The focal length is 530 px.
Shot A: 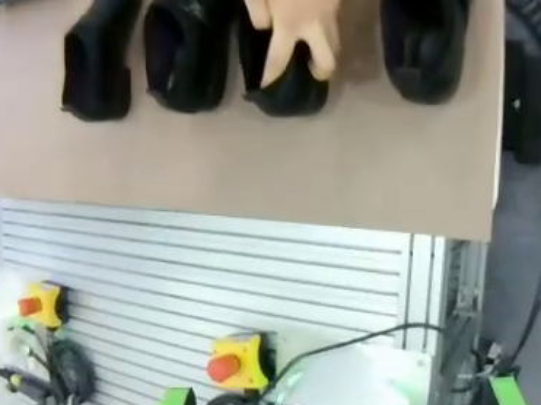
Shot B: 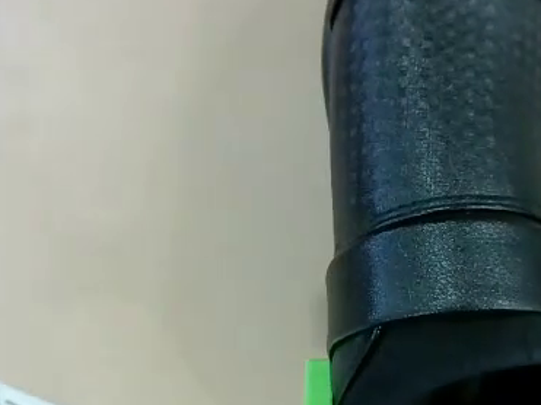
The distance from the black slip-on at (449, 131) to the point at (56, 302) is 10.2 in.
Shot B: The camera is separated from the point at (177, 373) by 10.8 in.
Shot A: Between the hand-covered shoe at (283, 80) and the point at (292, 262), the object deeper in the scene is the point at (292, 262).
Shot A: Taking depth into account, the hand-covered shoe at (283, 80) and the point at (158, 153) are 10.7 in apart.
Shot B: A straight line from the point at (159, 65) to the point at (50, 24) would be 3.2 in long.
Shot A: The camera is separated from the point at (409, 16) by 19.0 in.
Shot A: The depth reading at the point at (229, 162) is 26.5 in.
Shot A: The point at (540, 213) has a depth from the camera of 51.1 in.
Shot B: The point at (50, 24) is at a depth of 10.8 in.
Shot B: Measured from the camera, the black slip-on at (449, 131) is 4.7 in away.
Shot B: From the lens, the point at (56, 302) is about 11.8 in away.
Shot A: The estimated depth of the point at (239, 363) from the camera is 30.7 in.
